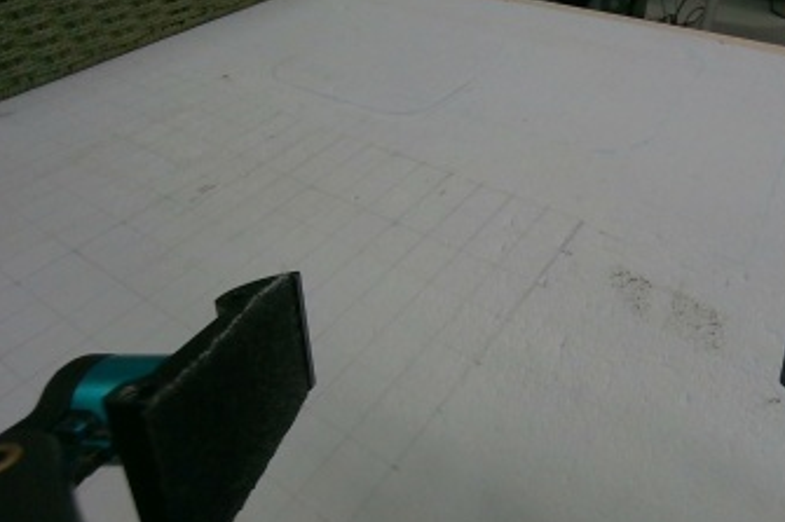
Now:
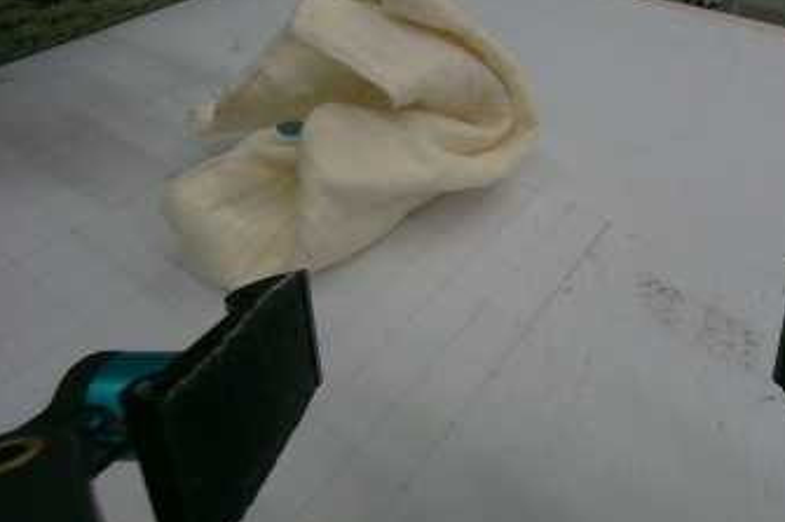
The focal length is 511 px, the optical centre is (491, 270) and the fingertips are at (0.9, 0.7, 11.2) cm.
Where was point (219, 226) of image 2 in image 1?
[212, 238]
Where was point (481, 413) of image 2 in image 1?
[465, 397]
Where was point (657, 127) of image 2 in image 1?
[626, 133]
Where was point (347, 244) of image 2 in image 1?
[336, 250]
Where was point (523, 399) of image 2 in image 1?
[504, 383]
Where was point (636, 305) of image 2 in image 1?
[608, 294]
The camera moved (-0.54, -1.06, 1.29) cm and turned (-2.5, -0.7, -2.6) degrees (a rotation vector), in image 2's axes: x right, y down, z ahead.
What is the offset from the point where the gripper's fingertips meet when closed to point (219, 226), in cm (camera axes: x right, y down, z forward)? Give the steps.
Same point in image 1: (212, 238)
Lens distortion: small
Corrected for the turn = (212, 238) rotated by (2.5, 0.7, 2.6) degrees = (221, 203)
Parallax in y = 203 - 226 = -23 px
Pixels from centre = 203 - 270 = -67 px
Depth = (focal length * move down - pixels from centre * move ahead) / parallax = (511 * (-1.06) - (-67) * 1.29) / (-23) = (-541.66 - (-86.43)) / (-23) = -455.23 / (-23) = 19.8 cm
Right of the camera = (x - centre x) * depth / focal length = (219 - 491) * 19.8 / 511 = -10.5 cm
Down from the camera = (y - centre y) * depth / focal length = (226 - 270) * 19.8 / 511 = -1.7 cm
From the fingertips = (right, down, depth) - fingertips = (-10.5, -1.7, 19.8) - (0.9, 0.7, 11.2) = (-11.4, -2.4, 8.6) cm
If I closed now, would that point be between the fingertips? no
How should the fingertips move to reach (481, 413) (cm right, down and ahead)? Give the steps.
Same point in image 1: (465, 397)
Lens distortion: small
Corrected for the turn = (465, 397) rotated by (2.5, 0.7, 2.6) degrees = (466, 372)
Parallax in y = 372 - 413 = -41 px
Pixels from centre = 372 - 270 = 102 px
Depth = (focal length * move down - pixels from centre * move ahead) / parallax = (511 * (-1.06) - 102 * 1.29) / (-41) = (-541.66 - 131.58) / (-41) = -673.24 / (-41) = 16.4 cm
Right of the camera = (x - centre x) * depth / focal length = (481 - 491) * 16.4 / 511 = -0.3 cm
Down from the camera = (y - centre y) * depth / focal length = (413 - 270) * 16.4 / 511 = 4.6 cm
From the fingertips = (right, down, depth) - fingertips = (-0.3, 4.6, 16.4) - (0.9, 0.7, 11.2) = (-1.2, 3.9, 5.2) cm
If I closed now, would that point be between the fingertips? no
